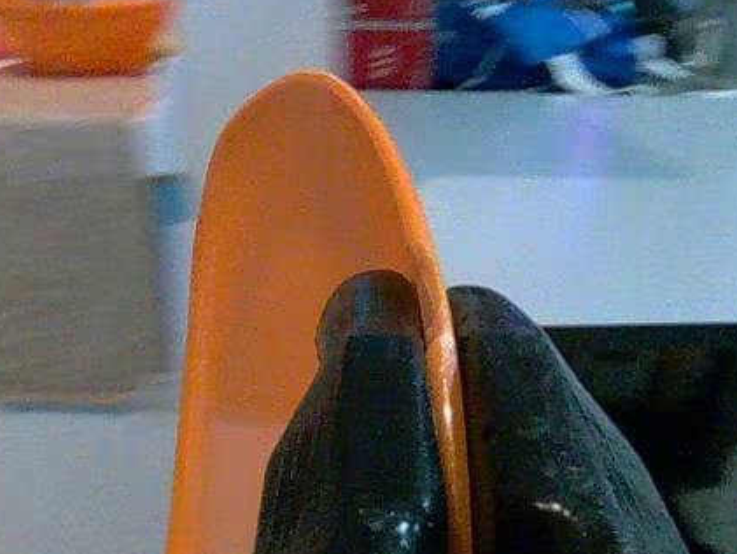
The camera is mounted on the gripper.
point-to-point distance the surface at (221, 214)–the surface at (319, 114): 7.5 cm.
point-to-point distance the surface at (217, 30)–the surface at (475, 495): 40.3 cm.
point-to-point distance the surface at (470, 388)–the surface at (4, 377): 53.1 cm.
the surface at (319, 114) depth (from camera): 13.4 cm.
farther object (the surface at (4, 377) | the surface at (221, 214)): The surface at (4, 377).
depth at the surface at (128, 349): 51.1 cm.
